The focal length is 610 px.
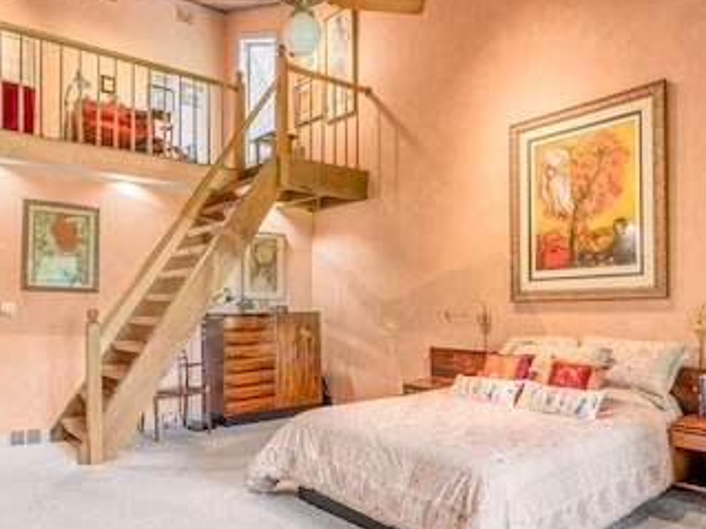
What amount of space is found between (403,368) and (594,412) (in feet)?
8.77

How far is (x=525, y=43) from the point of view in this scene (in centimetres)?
523

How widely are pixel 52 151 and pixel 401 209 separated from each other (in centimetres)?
326

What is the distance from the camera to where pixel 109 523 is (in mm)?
3336

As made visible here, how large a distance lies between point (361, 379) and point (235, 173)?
102 inches

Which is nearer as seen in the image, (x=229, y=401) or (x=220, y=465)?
(x=220, y=465)

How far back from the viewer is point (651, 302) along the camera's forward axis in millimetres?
4333

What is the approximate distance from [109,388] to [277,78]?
3.24 meters

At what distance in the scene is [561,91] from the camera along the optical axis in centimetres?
496

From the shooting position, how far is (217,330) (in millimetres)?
6069

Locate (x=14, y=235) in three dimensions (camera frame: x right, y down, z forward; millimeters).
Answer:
(-2988, -237, 5285)

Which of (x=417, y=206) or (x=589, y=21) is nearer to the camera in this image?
(x=589, y=21)

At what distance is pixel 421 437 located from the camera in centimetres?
310

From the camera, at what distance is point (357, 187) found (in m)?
6.44

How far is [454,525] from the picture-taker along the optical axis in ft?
8.57

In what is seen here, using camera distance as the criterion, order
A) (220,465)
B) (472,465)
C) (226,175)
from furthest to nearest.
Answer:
(226,175) → (220,465) → (472,465)

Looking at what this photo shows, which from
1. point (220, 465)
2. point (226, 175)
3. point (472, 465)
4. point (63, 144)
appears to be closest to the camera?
point (472, 465)

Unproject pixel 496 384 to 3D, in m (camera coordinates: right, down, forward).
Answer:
(0.97, 0.83, 4.14)

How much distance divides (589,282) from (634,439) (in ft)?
5.09

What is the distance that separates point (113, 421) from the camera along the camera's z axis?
469 cm

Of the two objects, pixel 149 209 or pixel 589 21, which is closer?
pixel 589 21

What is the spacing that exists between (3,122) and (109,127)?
0.95 m

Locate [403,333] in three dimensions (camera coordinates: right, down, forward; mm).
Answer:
(498, 711, 6107)
